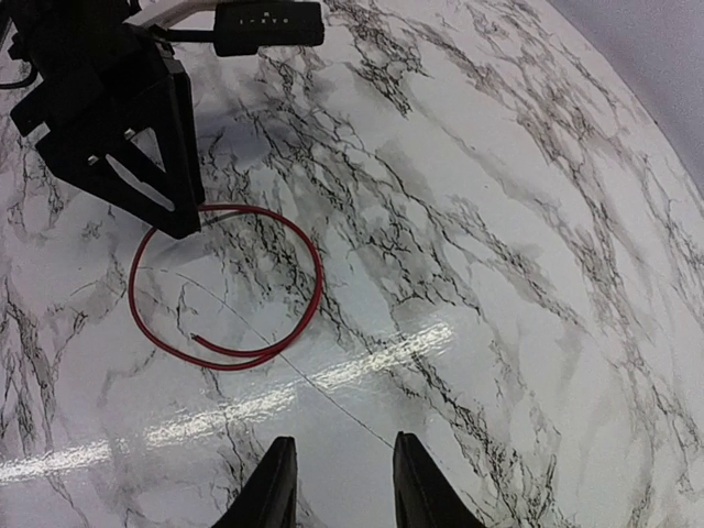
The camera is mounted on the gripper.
Query: Need to know the nearer one: the surface at (x=645, y=51) or the surface at (x=155, y=246).
Result: the surface at (x=155, y=246)
Query: Range to the surface at (x=547, y=305)? I need it in centimeters.
Result: 22.3 cm
Query: depth of the surface at (x=317, y=157)
I need it in centimeters.
Result: 24.6 cm
Query: Give me the range from the camera to the surface at (x=75, y=506). I need it in centimeters.
Result: 15.1 cm
Query: How much distance separates the camera from the surface at (x=607, y=152)? I need it in centimeters.
Result: 28.3 cm
